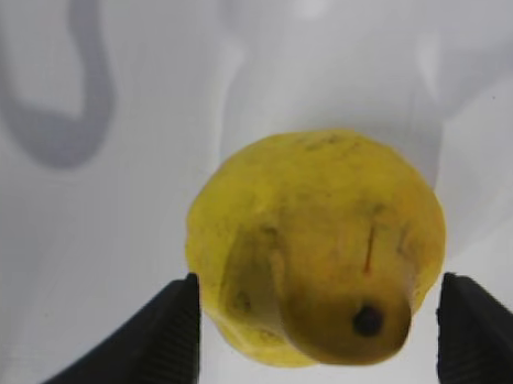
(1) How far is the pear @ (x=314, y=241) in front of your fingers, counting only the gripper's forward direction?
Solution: 0.8 cm
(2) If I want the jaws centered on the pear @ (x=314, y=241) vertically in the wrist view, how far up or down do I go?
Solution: Up by 1.4 cm
